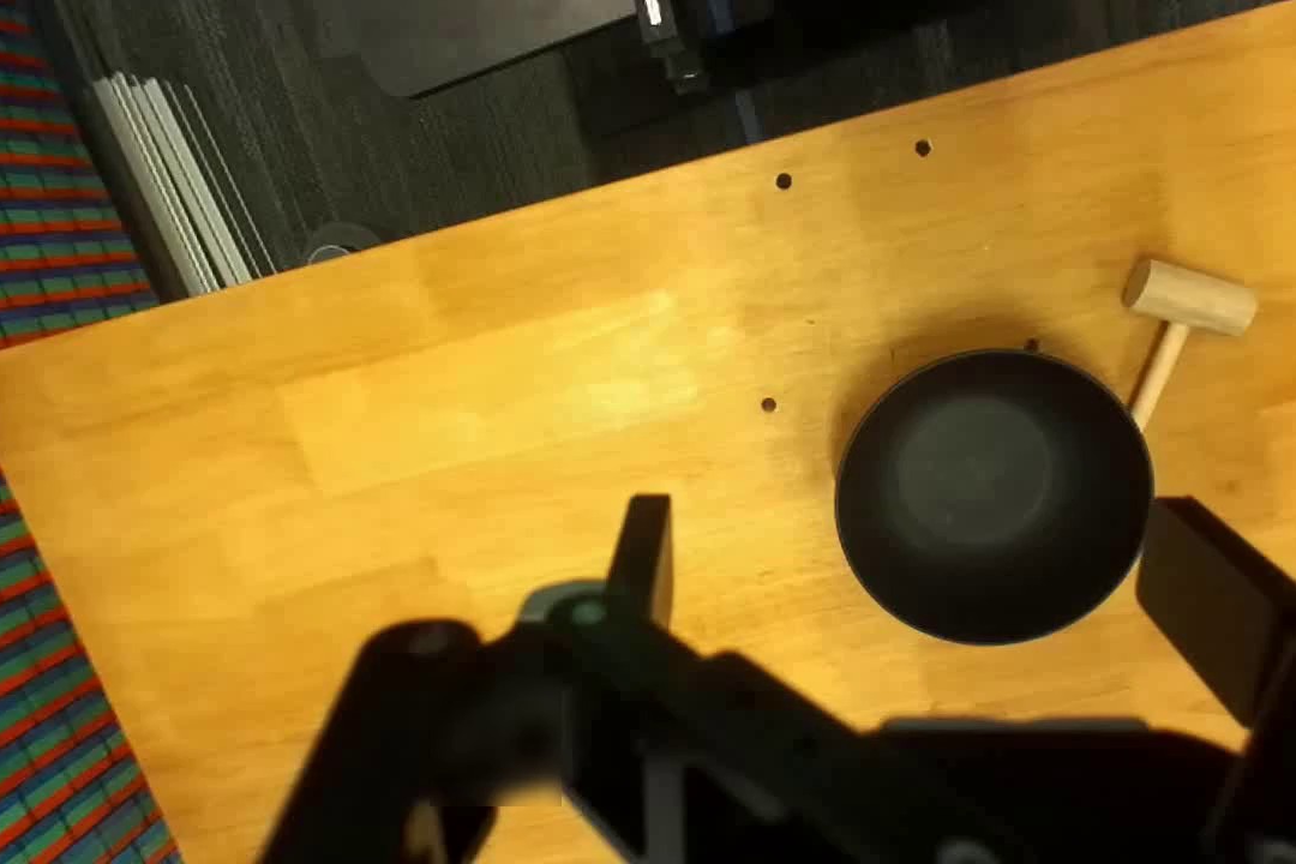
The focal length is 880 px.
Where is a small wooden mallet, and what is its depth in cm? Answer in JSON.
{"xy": [1180, 295], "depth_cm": 48.3}
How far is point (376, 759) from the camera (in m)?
0.09
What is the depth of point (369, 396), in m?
0.57
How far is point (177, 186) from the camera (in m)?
1.32
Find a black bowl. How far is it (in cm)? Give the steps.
Pixel: (993, 478)
Opposite edges: (994, 351), (994, 643)
Size in pixels = 643 - 351 = 292 px
Physical size ≈ 16.5 cm
Distance = focal length * physical size / size in pixels = 880 * 16.5 / 292 = 49.7 cm
